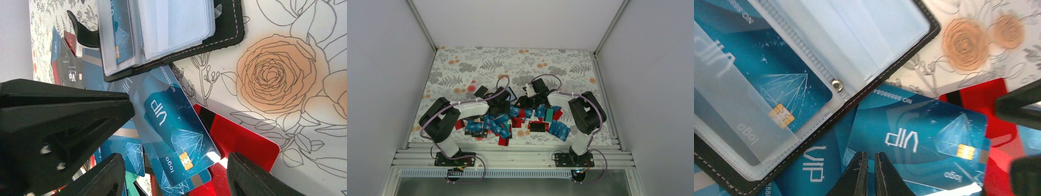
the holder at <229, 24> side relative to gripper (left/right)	Right
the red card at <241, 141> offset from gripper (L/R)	Right 0.034 m
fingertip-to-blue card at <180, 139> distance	0.028 m
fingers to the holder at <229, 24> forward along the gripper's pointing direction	0.032 m
